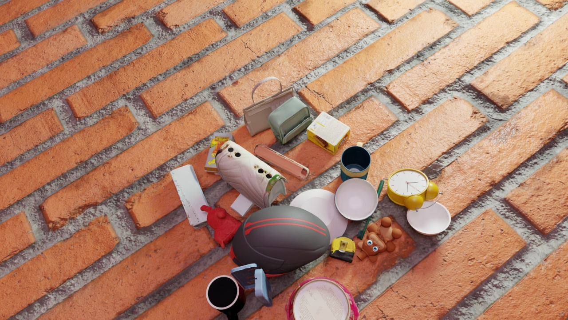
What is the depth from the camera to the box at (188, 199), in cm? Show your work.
Opposite edges: (180, 167), (203, 226)
True size across the view ~ 18.8 cm
Size in the image = sqrt((203 - 180)**2 + (226 - 167)**2) = 63 px
Focal length ~ 410 px
Depth = focal length * true size / size in the image = 410 * 18.8 / 63 = 122.3 cm
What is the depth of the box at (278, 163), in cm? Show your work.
Opposite edges: (254, 148), (308, 176)
True size across the view ~ 18.5 cm
Size in the image = sqrt((308 - 254)**2 + (176 - 148)**2) = 61 px
Depth = focal length * true size / size in the image = 410 * 18.5 / 61 = 124.3 cm
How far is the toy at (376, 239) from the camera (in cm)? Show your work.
Opposite edges: (388, 216), (362, 260)
True size across the view ~ 13.3 cm
Size in the image = sqrt((388 - 362)**2 + (260 - 216)**2) = 51 px
Depth = focal length * true size / size in the image = 410 * 13.3 / 51 = 106.9 cm
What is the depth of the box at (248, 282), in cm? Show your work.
Opposite edges: (236, 267), (271, 306)
True size across the view ~ 12.6 cm
Size in the image = sqrt((271 - 236)**2 + (306 - 267)**2) = 52 px
Depth = focal length * true size / size in the image = 410 * 12.6 / 52 = 99.3 cm
